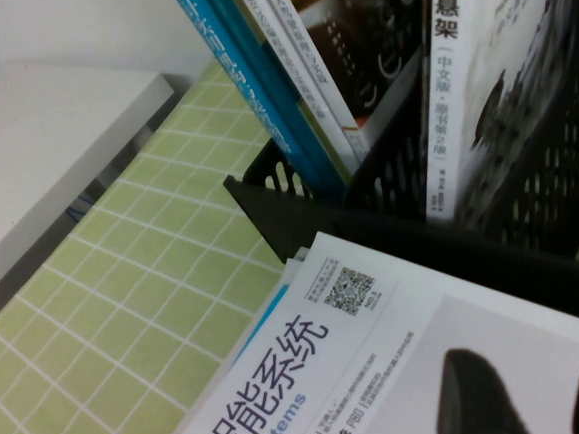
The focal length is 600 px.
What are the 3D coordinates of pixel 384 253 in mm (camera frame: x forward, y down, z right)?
(319, 19, 50)

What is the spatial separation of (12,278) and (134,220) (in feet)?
0.832

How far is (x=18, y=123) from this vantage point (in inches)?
37.92

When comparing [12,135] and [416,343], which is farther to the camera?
[12,135]

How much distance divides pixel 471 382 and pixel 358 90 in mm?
262

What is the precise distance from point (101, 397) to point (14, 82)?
0.822m

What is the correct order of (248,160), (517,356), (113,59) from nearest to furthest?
(517,356) < (248,160) < (113,59)

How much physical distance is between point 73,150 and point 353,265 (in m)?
0.594

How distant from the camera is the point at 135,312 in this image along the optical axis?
1.704ft

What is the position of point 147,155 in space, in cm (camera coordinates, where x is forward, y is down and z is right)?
(69.3, -7.1, -16.2)

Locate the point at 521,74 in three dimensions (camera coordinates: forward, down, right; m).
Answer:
(0.302, -0.070, 0.114)

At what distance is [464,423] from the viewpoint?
84 mm

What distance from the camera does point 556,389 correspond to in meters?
0.236

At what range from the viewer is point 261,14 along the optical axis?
0.312m

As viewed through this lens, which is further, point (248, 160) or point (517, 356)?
point (248, 160)

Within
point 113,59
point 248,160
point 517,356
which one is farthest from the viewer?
point 113,59

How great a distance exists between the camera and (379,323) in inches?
11.56

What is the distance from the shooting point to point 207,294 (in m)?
0.494

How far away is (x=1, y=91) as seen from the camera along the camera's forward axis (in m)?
1.106

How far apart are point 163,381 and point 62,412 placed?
0.316 feet

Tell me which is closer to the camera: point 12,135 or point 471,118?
point 471,118

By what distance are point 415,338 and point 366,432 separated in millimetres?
48

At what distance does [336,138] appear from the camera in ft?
1.202
